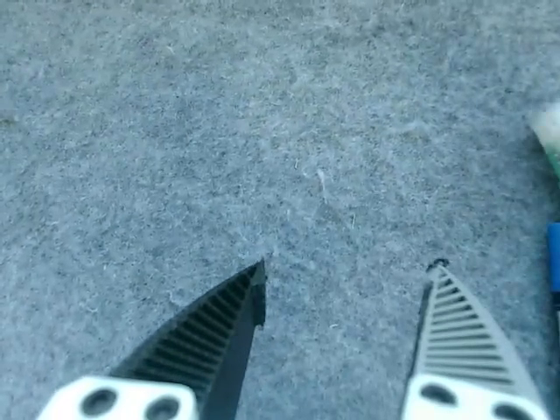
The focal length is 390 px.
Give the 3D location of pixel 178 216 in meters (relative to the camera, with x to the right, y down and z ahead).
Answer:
(-0.049, 0.003, 0.189)

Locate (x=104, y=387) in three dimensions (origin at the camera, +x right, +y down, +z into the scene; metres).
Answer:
(-0.033, 0.034, 0.076)

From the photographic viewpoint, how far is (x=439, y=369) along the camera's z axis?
0.268 feet

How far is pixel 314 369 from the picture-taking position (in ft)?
0.511

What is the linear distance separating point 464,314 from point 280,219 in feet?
0.305

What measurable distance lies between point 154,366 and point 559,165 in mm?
154

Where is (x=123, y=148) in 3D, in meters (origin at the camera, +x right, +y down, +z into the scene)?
(-0.082, -0.033, 0.207)

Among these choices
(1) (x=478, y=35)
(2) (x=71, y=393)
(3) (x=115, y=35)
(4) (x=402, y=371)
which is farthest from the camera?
(3) (x=115, y=35)

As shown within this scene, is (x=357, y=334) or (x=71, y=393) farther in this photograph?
(x=357, y=334)

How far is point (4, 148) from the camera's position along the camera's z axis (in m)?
0.229

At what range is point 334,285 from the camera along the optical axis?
162 mm

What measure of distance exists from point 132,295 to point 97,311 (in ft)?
0.063

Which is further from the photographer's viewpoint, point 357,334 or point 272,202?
point 272,202

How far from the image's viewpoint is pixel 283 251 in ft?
0.560

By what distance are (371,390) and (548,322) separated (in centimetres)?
6.8

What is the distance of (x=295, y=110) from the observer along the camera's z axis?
0.617 ft

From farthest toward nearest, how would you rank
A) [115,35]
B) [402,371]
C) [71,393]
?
[115,35], [402,371], [71,393]

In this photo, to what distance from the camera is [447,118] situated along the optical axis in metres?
0.169

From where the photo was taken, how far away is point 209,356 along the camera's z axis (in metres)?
0.091

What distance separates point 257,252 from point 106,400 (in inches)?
4.05

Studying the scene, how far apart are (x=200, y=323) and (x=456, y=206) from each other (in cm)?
11.1

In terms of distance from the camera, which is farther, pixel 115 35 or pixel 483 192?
pixel 115 35

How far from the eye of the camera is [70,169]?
0.212 meters
